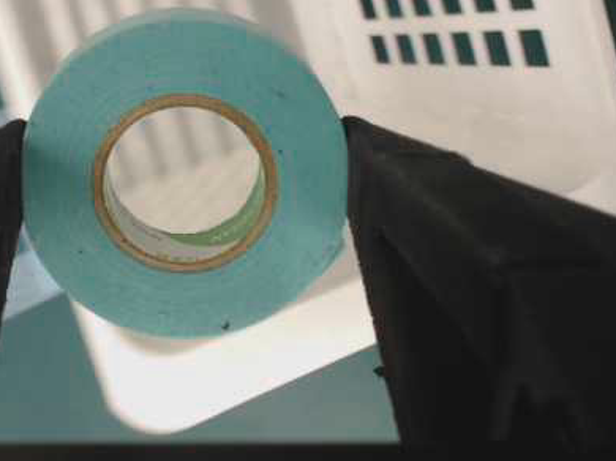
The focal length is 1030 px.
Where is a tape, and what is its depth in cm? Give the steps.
Pixel: (210, 281)
Endpoints: (184, 10), (184, 337)
Size in pixels = 337 - 10 = 327 px
Physical size: about 5.3 cm
Depth = focal length * physical size / size in pixels = 1030 * 5.3 / 327 = 16.7 cm
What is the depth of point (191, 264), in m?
0.164
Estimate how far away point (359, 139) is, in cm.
14.3
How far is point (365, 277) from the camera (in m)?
0.140
